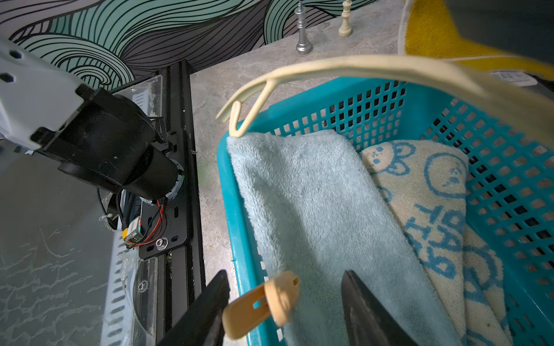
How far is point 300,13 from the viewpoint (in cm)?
35.0

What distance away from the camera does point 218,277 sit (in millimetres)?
78

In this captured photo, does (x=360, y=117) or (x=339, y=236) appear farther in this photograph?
(x=360, y=117)

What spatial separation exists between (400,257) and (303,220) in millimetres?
83

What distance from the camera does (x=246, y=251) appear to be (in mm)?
141

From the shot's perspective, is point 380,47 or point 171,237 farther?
point 380,47

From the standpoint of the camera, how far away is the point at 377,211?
178 mm

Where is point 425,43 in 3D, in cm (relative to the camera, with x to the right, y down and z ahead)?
(12.9, -10.8, 17.5)

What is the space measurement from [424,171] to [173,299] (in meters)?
0.32

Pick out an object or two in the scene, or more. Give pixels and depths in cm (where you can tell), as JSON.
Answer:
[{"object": "cream hanger", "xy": [359, 67]}, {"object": "peach clothespin", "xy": [260, 302]}, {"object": "bunny towel", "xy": [434, 195], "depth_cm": 18.3}, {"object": "light blue towel", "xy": [314, 210], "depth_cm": 17.1}]

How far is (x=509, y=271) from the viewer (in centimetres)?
18.7

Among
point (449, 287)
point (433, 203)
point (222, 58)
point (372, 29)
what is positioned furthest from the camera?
point (222, 58)

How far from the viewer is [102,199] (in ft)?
1.05

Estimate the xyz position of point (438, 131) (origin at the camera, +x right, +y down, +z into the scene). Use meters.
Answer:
(0.183, -0.044, 0.228)

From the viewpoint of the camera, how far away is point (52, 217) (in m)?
0.33

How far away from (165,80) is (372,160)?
0.46 meters

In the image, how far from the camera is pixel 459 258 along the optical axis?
6.20 inches
